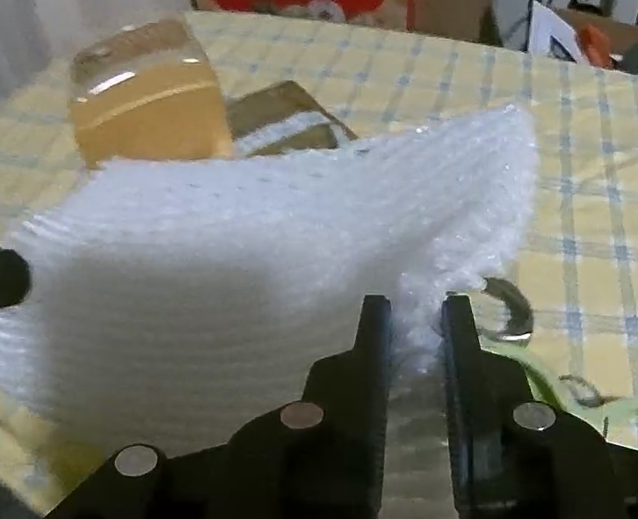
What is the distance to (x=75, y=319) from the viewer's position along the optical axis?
0.179 meters

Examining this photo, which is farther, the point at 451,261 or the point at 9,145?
the point at 9,145

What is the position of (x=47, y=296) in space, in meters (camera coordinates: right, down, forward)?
(-0.099, 0.017, 0.180)

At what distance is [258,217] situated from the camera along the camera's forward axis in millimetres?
178

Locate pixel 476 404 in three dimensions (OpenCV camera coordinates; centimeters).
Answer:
(2.4, 2.4, 8.1)

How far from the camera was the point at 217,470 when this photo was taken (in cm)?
7.3

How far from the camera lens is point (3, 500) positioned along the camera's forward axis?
18.4 centimetres

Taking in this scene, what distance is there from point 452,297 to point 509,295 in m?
0.142

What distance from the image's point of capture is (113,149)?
0.901 feet

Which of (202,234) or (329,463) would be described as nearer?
(329,463)

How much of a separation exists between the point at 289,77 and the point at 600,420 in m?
0.304

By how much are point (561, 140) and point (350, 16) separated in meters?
0.463

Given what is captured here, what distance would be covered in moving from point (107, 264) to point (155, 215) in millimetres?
25

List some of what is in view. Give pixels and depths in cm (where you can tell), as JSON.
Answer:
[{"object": "sheet", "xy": [251, 256], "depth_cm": 17.1}, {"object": "brown box", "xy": [286, 115], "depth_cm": 34.1}, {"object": "metal ring", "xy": [515, 305]}]

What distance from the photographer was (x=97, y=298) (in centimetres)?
18.1

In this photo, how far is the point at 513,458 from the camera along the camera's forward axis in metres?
0.073

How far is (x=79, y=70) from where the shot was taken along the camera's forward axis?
30.0 cm

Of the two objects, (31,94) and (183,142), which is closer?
(183,142)
